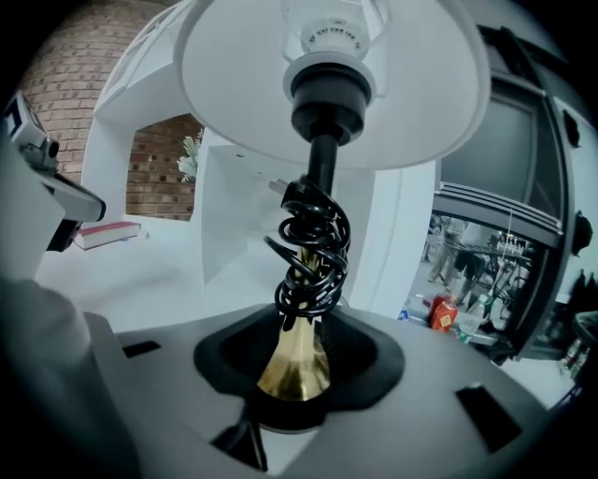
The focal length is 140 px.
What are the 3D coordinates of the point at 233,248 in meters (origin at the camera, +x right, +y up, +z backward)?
(-0.161, -0.026, -0.322)

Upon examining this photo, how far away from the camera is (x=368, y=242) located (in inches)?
8.04

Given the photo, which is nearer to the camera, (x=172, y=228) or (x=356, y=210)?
(x=356, y=210)

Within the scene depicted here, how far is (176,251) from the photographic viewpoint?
348 mm

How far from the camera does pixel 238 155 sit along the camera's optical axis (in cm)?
21.6

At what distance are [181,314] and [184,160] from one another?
1.063 feet

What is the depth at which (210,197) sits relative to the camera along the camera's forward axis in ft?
0.681

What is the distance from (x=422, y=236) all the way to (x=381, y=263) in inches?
5.53

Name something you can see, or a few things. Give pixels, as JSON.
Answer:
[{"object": "black cord", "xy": [313, 248]}, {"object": "brass stem", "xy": [297, 360]}]

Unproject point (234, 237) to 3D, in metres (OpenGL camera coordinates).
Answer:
(-0.157, 0.001, -0.324)

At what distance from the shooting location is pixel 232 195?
27.6 cm

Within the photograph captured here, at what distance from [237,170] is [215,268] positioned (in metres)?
0.208

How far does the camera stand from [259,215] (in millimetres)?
421

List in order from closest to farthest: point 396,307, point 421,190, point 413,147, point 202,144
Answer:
1. point 413,147
2. point 202,144
3. point 421,190
4. point 396,307

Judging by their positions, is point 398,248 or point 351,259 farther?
point 398,248

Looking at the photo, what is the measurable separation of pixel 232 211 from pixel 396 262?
1.488 ft

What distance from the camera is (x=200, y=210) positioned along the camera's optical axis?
19.1cm

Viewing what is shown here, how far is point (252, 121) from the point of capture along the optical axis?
10.2 cm
